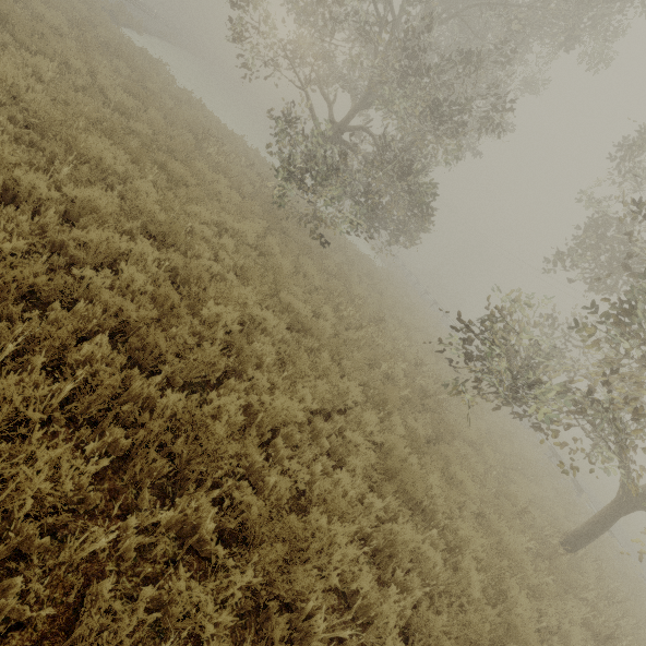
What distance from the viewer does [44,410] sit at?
3015mm

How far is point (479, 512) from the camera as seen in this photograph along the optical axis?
785 centimetres

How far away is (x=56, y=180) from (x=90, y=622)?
17.5ft

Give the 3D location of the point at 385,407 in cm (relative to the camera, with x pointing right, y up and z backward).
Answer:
(135, -180, -748)

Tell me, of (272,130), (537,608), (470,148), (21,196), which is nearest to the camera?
(21,196)

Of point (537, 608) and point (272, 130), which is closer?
point (537, 608)

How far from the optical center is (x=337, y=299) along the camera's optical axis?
10386 mm

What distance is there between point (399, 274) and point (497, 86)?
25363 millimetres

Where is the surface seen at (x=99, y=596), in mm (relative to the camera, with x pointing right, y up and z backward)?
(-1451, -1777, -2342)

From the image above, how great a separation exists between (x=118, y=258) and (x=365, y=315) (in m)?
7.98

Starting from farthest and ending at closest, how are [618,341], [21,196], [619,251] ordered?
[619,251] → [618,341] → [21,196]

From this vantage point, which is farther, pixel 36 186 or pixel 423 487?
pixel 423 487

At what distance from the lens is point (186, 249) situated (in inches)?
254

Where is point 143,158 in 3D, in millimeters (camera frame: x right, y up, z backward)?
(-3596, 3306, -6993)

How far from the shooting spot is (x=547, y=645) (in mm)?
5641

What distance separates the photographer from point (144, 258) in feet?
16.2

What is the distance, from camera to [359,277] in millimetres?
16023

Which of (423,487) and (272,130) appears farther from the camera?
(272,130)

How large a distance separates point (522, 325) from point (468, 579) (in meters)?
5.30

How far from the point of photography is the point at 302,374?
5691 millimetres

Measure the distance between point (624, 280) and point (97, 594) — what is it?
1596 cm

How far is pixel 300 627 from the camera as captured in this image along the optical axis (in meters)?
3.21
